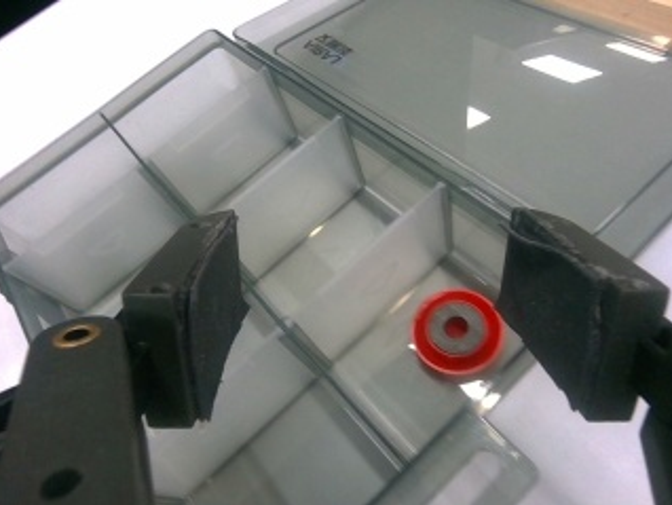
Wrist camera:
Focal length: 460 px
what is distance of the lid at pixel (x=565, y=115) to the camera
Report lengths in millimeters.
~190 millimeters
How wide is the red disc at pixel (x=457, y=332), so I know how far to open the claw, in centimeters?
~2.7 centimeters
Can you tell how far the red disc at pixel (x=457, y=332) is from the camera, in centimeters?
~15.1 centimeters
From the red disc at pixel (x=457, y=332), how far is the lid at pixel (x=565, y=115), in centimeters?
~10.8 centimeters
